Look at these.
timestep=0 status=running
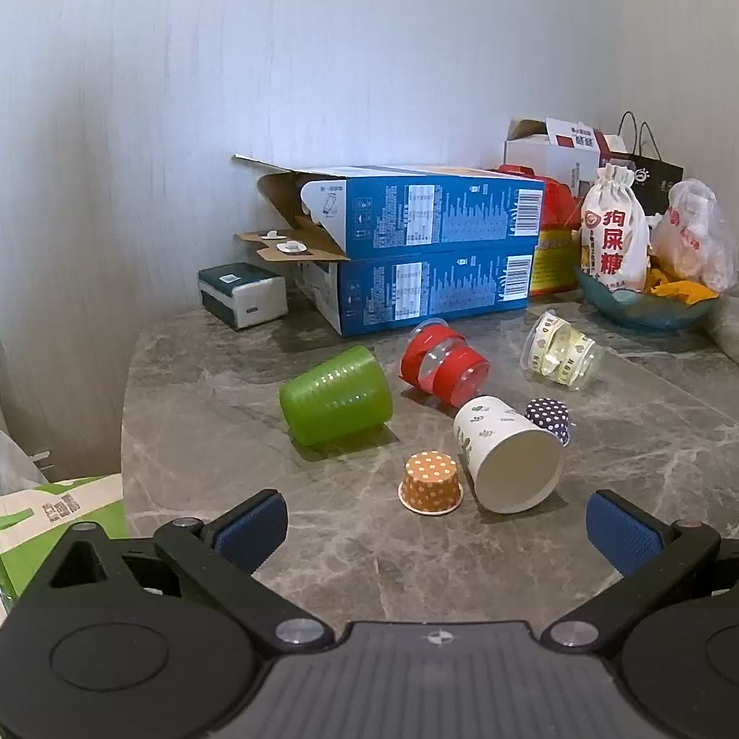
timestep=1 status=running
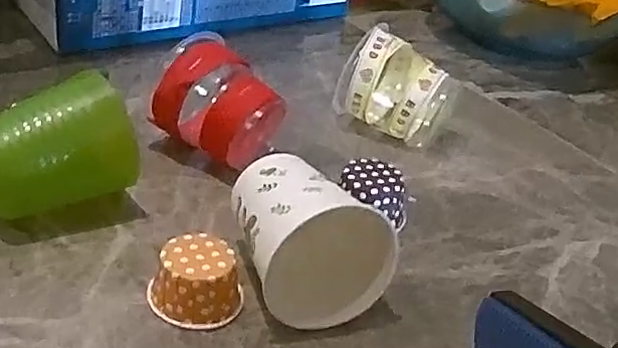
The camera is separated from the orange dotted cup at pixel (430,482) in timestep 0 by 32.5 cm.
